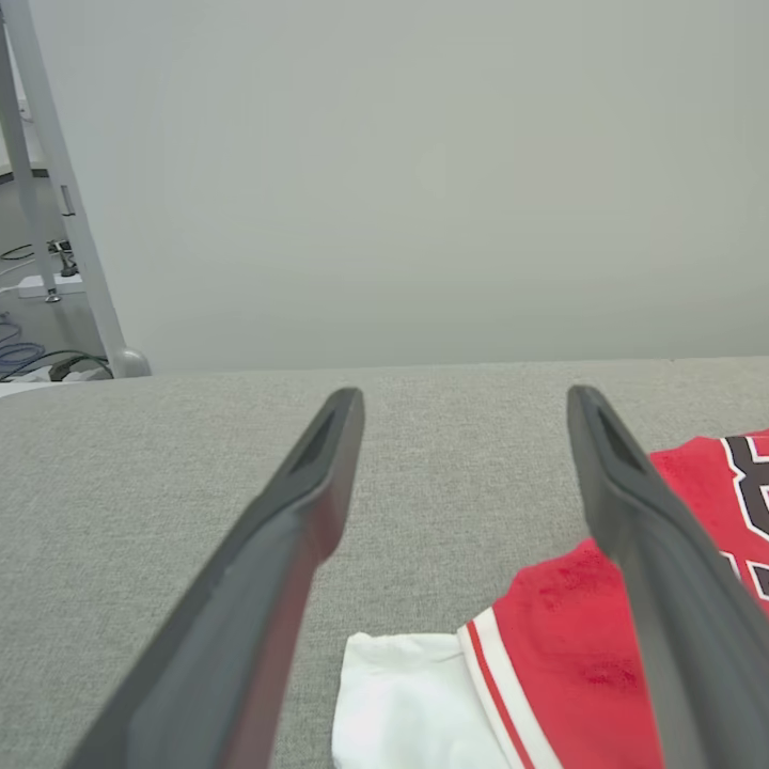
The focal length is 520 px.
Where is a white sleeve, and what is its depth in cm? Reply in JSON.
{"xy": [409, 722], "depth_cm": 19.8}
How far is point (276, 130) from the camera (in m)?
0.55
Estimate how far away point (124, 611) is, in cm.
23.5
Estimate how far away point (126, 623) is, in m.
0.23
